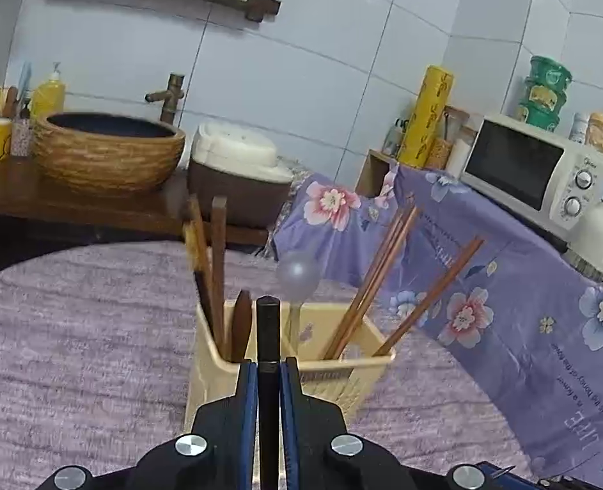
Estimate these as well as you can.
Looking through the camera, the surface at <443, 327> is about 37.3 inches away.
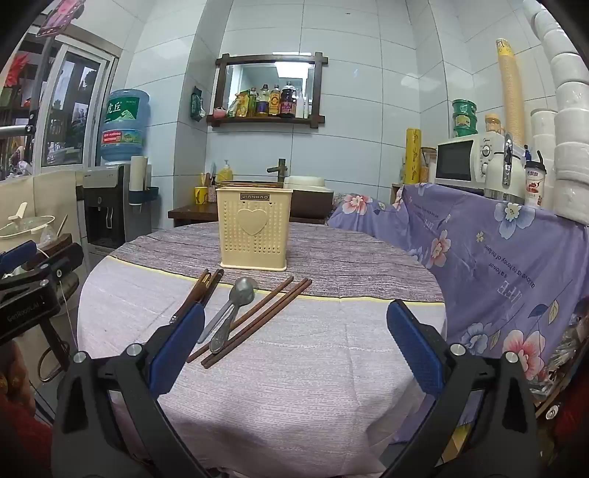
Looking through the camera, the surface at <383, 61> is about 47.0 inches away.
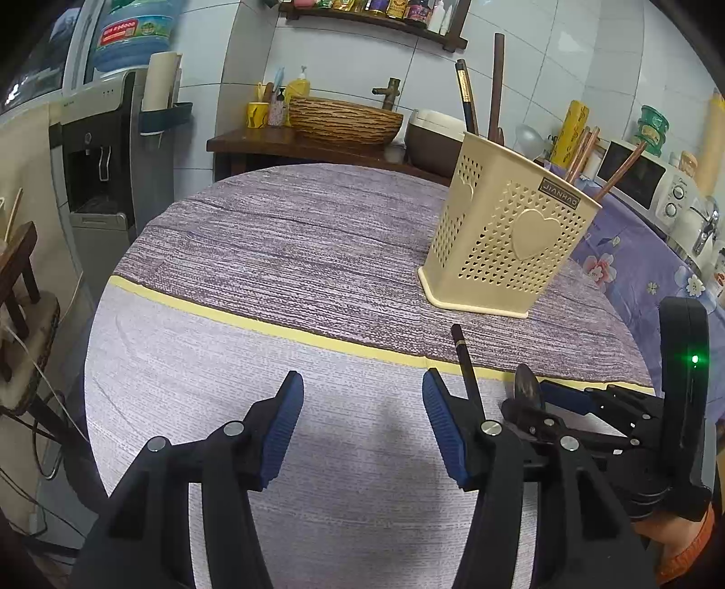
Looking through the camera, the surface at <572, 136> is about 31.2 inches away.
